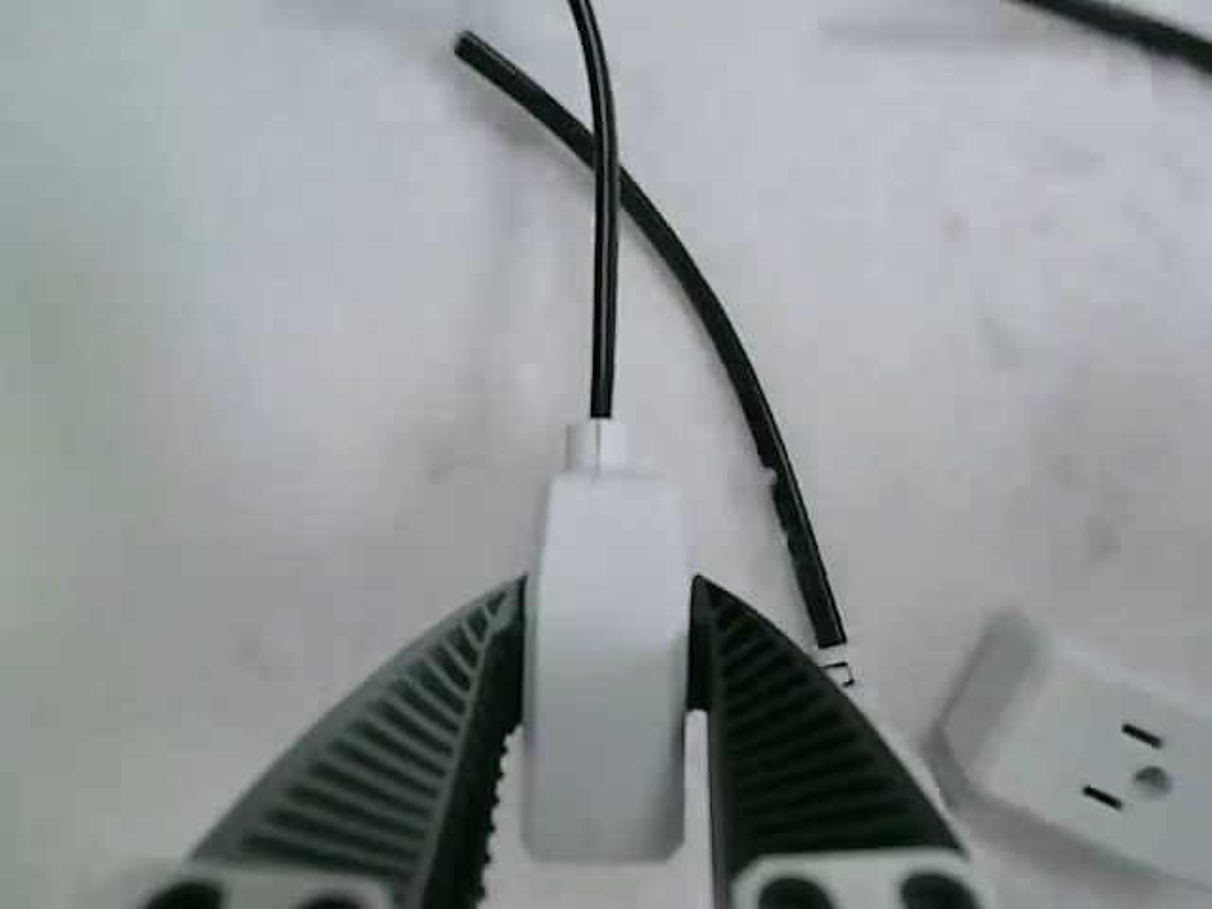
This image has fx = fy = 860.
Reading the objects left to right like words in a sentence, does the white two-prong plug come after or before the white outlet socket?
Before.
To make the white two-prong plug bump the white outlet socket by a sideways shove, should the shove go leftward or rightward, as the camera sees it?
Rightward.
